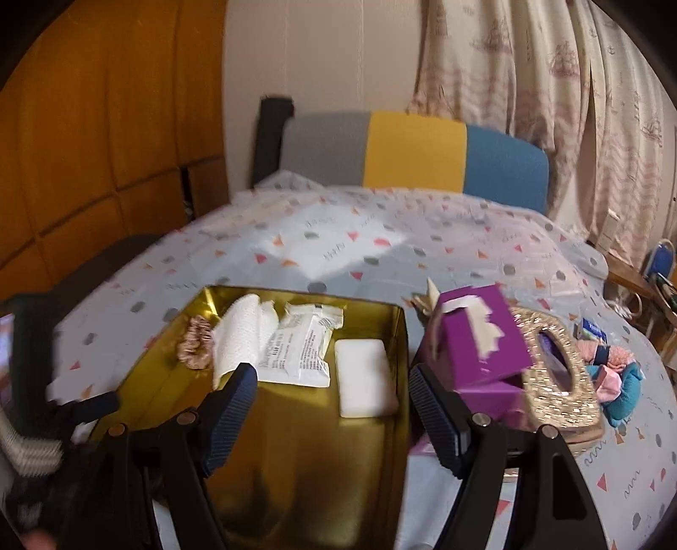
Question: Report the depth difference of the point at column 210, row 196 with respect to the point at column 349, row 273.
Answer: around 0.816 m

Question: Estimate depth: the point at column 466, row 196.
Answer: around 0.805 m

Question: How far is the point at column 275, row 179 from where the picture was taken?
Answer: around 1.035 m

Question: i need the depth for the point at column 452, row 313
Answer: around 0.192 m

Question: Range to the point at column 332, row 418?
Answer: around 0.243 m

